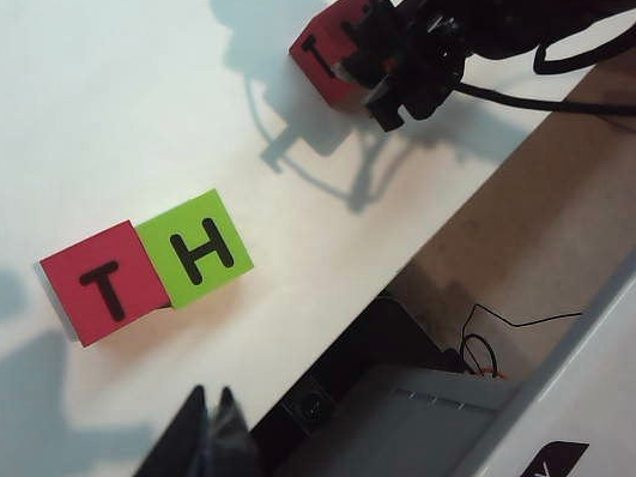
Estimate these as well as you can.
A grasp on the red block at <103, 278> requires a jaw opening of about 0.049m.
The width across the green block at <194, 246> works out to 0.049m.
Measured from the camera, the red block at <103, 278> is 0.291m away.
